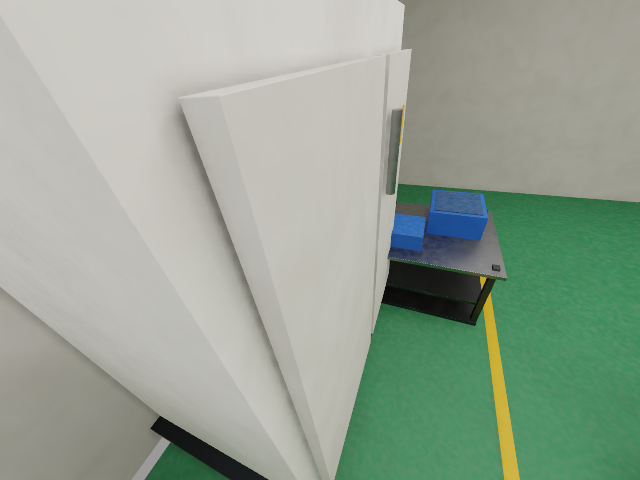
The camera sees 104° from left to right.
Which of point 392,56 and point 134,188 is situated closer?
point 134,188

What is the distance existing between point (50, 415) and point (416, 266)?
131.46 inches

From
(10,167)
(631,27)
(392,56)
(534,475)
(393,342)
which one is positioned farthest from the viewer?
(631,27)

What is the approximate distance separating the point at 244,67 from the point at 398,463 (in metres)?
2.622

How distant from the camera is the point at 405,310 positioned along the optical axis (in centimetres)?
302.8

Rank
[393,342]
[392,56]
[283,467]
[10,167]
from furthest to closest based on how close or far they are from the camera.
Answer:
[393,342], [392,56], [283,467], [10,167]

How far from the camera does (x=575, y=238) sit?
3.778m

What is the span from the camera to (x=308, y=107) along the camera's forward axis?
1.677ft

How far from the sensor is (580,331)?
262.5cm

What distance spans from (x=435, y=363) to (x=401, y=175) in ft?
13.895

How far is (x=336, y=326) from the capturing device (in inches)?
40.77

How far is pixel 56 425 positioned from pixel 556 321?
14.272 feet

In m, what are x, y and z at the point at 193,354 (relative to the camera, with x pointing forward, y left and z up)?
(0.577, 0.293, -0.265)

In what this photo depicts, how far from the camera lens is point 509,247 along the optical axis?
12.305 ft

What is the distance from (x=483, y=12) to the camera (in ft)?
12.376

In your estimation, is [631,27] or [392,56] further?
[631,27]

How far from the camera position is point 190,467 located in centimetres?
202.0

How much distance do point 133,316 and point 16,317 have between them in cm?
129.5

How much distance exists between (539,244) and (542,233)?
33.9cm

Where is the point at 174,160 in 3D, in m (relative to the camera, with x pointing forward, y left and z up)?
(0.357, 0.208, 0.114)

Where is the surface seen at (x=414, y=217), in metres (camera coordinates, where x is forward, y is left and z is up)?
(2.797, -1.060, 0.252)

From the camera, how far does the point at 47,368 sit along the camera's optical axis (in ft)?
4.584

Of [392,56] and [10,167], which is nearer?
[10,167]
